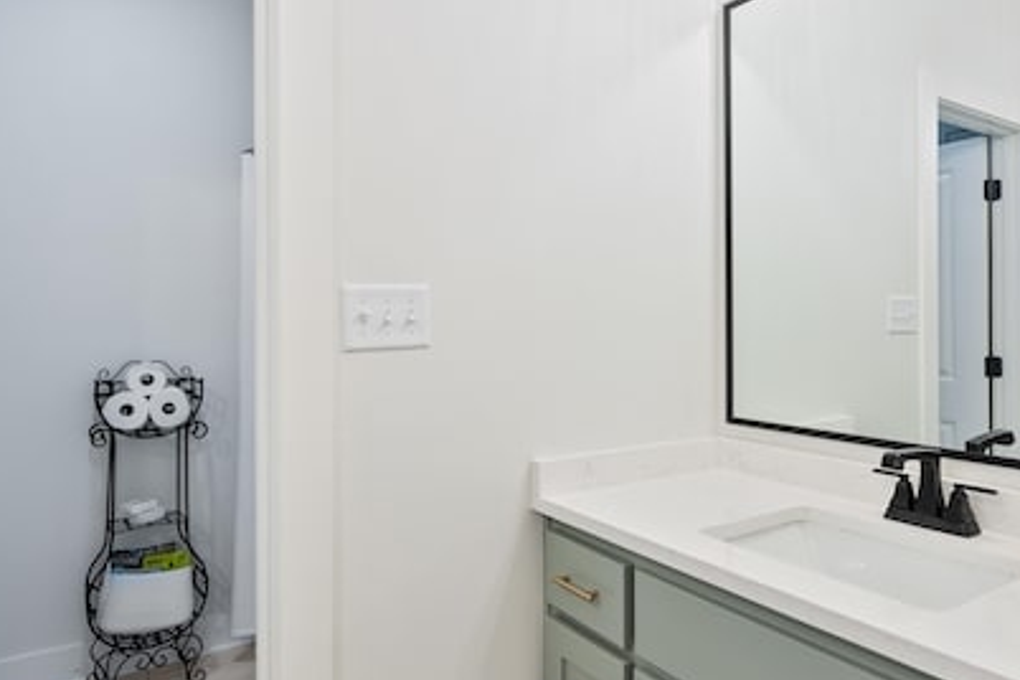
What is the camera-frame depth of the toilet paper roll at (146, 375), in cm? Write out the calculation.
Edge pixels: (119, 376), (174, 376)
True size across the view: about 18.4 cm
Size in the image = 174 - 119 = 55 px
Focal length: about 750 px
Distance = focal length * true size / size in the image = 750 * 18.4 / 55 = 250.9 cm
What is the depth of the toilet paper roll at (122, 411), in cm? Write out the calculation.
Edge pixels: (101, 411), (149, 411)
True size across the view: about 15.5 cm
Size in the image = 149 - 101 = 48 px
Distance = focal length * true size / size in the image = 750 * 15.5 / 48 = 242.2 cm
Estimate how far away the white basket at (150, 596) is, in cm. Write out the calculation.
Edge pixels: (98, 604), (194, 599)
True size across the view: about 30.1 cm
Size in the image = sqrt((194 - 98)^2 + (604 - 599)^2) = 96 px
Distance = focal length * true size / size in the image = 750 * 30.1 / 96 = 235.2 cm
